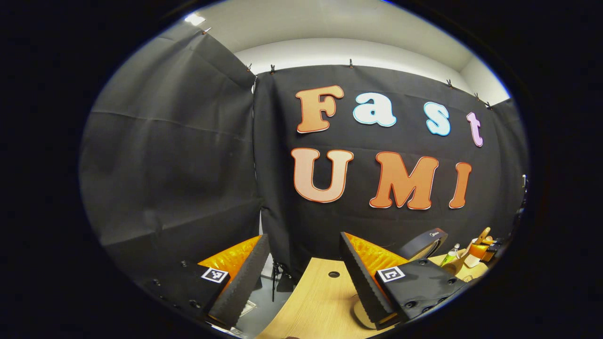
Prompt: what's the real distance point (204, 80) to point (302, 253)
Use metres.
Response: 1.341 m

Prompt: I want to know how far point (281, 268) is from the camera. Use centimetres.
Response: 101.6 cm

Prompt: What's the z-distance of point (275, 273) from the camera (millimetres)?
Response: 1007 mm

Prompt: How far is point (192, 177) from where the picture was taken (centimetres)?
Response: 46.5 cm

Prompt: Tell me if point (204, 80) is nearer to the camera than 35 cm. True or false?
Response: false

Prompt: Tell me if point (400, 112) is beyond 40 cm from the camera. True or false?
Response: true

